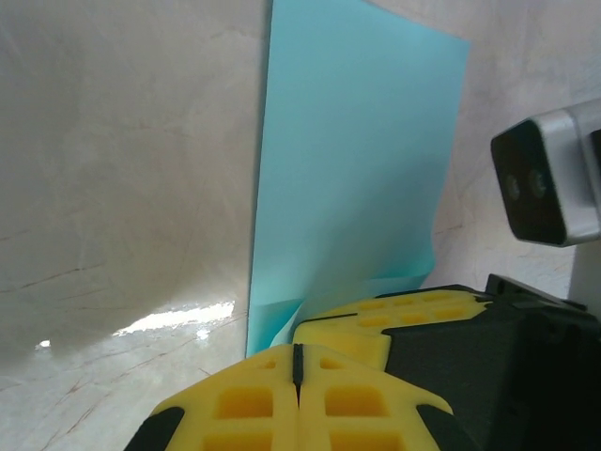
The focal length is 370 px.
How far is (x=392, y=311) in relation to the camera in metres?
0.129

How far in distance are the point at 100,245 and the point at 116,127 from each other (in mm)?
28

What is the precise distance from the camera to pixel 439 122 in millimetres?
151

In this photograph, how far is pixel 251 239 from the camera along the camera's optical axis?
0.113 meters

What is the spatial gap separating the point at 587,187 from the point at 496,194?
0.096 meters

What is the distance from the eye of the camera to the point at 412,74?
0.134m

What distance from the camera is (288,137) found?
0.110 meters

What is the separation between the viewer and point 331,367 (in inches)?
3.09

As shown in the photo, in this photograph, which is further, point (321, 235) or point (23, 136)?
point (321, 235)

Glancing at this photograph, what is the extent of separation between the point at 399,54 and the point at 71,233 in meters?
0.115

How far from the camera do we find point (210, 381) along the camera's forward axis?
2.84 inches

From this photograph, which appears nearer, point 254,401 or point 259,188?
point 254,401

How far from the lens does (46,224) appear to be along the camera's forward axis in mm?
79

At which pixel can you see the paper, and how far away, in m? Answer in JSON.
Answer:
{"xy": [357, 169], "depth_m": 0.131}

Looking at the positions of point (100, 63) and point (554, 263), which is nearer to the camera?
point (100, 63)

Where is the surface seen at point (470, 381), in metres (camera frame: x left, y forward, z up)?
(-0.049, 0.102, -0.043)

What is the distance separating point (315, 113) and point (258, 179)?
0.028 metres

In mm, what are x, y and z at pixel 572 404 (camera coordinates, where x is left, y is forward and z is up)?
(-77, 101, -49)
